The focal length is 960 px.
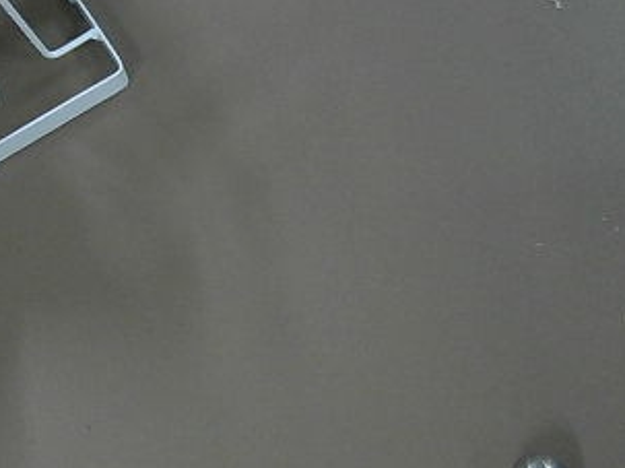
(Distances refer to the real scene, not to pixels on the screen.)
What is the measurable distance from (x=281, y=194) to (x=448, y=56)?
10.5 cm

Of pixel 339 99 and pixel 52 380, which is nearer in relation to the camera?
pixel 52 380

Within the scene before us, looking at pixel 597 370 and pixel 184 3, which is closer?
pixel 597 370

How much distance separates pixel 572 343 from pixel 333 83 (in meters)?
0.162

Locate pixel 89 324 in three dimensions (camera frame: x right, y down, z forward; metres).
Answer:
(-0.098, 0.040, 0.419)

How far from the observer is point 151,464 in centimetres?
39.8

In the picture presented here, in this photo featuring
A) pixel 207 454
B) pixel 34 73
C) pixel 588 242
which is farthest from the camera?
pixel 34 73

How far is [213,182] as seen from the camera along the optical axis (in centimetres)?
44.0

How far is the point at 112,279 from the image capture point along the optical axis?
0.426 m

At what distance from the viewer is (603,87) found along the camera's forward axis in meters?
0.453

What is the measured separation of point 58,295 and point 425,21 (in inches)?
8.49

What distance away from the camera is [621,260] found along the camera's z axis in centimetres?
42.6

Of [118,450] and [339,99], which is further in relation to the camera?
[339,99]

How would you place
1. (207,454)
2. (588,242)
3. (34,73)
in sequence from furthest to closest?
1. (34,73)
2. (588,242)
3. (207,454)

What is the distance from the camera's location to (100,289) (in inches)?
16.69

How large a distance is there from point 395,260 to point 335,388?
6.3 centimetres

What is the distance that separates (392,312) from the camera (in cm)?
41.9

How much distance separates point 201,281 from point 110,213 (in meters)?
0.054

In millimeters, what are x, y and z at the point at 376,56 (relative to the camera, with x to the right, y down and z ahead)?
(30, -84, 460)

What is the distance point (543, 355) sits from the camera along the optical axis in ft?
1.351

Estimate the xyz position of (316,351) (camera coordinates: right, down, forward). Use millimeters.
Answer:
(2, 51, 414)

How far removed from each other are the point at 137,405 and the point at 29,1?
0.208 meters

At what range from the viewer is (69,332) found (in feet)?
1.370
